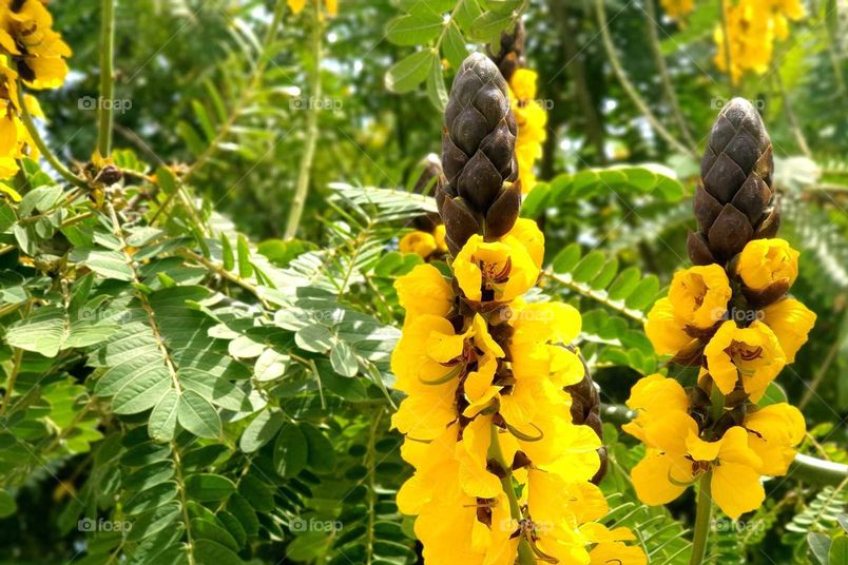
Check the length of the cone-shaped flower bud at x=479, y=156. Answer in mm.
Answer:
about 58 mm
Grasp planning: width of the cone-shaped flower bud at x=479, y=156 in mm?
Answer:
about 23 mm
